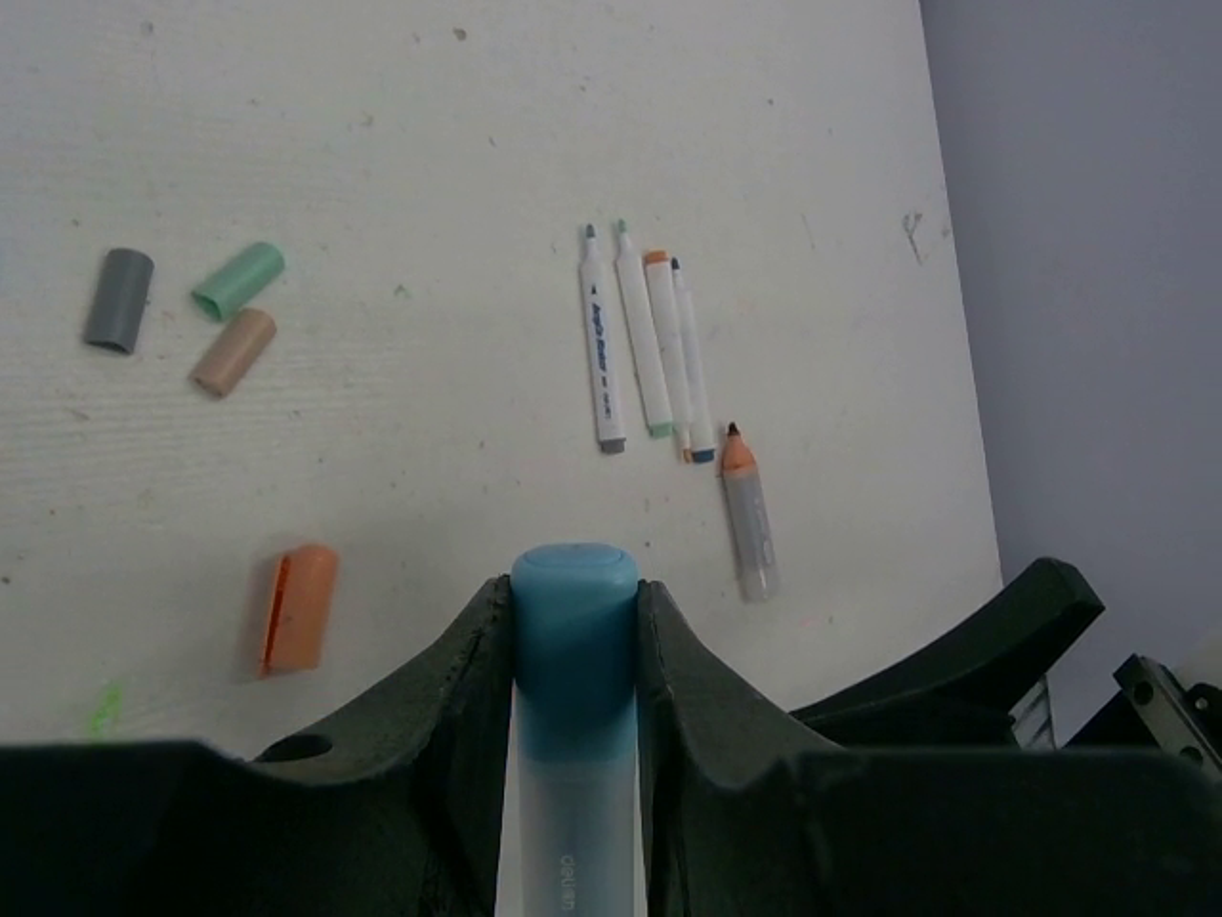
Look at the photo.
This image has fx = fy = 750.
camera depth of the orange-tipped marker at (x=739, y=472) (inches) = 16
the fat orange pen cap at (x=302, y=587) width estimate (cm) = 2
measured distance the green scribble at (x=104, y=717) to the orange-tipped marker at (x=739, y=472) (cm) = 30
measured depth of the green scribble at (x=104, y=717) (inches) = 9
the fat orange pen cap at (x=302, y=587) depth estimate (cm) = 24
